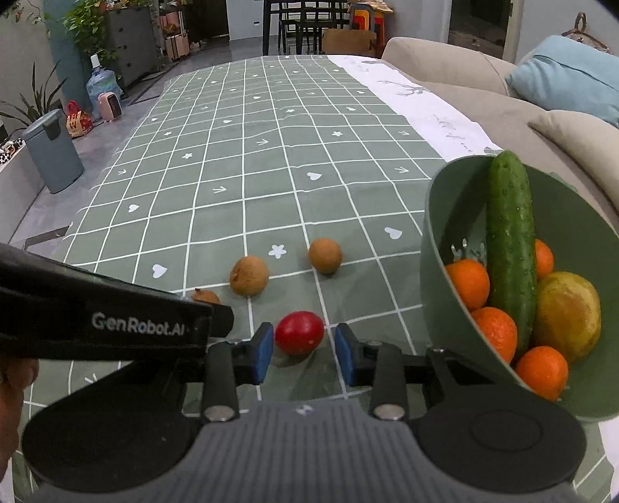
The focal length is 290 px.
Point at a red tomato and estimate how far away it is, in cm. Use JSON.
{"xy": [299, 333], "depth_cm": 15.8}
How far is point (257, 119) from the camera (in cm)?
39.3
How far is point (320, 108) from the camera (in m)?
0.42
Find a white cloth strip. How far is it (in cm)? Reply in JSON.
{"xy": [418, 101], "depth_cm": 46.6}
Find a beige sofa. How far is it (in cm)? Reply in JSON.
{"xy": [503, 101], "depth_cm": 53.1}
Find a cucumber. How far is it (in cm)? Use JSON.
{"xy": [510, 240], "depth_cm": 15.0}
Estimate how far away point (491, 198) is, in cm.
16.6
